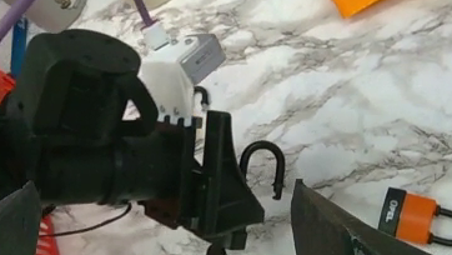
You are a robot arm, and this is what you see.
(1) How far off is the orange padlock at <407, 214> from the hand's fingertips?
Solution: About 0.36 meters.
